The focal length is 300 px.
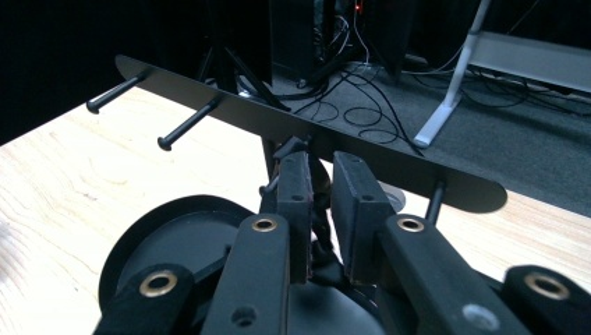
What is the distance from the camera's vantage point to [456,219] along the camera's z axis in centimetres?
33.0

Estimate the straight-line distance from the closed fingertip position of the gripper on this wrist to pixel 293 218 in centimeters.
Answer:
3.8

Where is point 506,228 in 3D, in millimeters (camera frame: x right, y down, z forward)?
(224, 65, 319)

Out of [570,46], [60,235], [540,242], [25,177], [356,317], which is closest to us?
[356,317]

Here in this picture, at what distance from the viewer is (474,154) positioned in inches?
49.82

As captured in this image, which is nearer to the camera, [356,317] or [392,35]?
[356,317]

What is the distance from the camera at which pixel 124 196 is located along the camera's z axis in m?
0.39

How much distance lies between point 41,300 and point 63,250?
0.06 metres

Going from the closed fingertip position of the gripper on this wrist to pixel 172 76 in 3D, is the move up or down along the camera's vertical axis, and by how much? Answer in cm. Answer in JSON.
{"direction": "up", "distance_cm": 6.3}

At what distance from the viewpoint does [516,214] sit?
33.0 cm

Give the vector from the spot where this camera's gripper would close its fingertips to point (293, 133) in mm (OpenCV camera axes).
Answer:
(-10, -25, 50)

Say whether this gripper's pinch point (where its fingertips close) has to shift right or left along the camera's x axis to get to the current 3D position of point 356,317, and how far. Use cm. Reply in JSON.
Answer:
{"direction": "right", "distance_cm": 4.4}

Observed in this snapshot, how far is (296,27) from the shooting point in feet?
4.67

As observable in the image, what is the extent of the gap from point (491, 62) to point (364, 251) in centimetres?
151.8

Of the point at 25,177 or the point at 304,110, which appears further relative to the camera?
the point at 304,110

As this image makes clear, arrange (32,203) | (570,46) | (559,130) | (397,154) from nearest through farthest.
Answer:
(397,154) → (32,203) → (570,46) → (559,130)

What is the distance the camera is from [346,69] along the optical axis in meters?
1.83

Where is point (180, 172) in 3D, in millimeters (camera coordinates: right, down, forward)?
(-155, 7, 410)

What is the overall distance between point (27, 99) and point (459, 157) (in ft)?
5.24

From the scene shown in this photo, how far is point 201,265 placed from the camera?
12.08 inches

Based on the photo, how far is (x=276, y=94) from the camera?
166.3cm

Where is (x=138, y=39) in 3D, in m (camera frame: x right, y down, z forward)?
(-0.645, -0.526, 1.242)

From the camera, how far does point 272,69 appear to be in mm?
1588

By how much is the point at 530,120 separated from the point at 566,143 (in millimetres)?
174

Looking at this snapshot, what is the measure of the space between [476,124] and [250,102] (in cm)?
151.7

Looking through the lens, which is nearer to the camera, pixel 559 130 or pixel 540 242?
pixel 540 242

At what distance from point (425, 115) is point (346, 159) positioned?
1.53 meters
